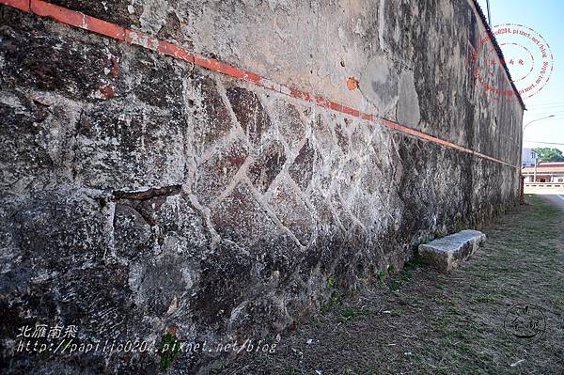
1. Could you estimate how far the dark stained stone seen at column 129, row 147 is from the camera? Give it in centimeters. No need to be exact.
187 cm
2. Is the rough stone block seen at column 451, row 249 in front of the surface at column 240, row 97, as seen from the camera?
no
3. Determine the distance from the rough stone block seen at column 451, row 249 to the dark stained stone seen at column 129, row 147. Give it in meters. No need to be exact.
4.09 m
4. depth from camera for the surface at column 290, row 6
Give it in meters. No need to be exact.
2.73 m
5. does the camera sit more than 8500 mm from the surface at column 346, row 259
no
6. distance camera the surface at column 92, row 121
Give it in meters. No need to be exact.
1.75 m
